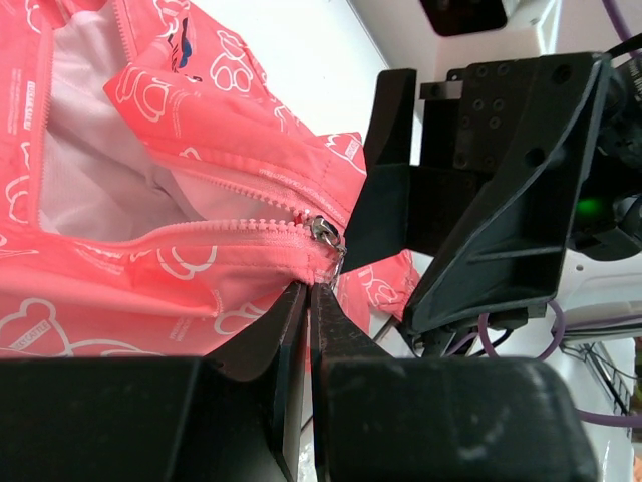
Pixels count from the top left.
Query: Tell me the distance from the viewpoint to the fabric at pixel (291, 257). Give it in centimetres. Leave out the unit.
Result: 14.4
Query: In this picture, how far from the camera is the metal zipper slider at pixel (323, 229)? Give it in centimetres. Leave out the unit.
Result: 15.2
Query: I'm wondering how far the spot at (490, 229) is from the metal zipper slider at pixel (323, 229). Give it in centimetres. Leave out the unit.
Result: 6.7
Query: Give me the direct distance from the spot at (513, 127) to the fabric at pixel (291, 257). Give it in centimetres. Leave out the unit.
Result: 11.6
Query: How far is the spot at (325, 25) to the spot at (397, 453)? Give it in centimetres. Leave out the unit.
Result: 67.2
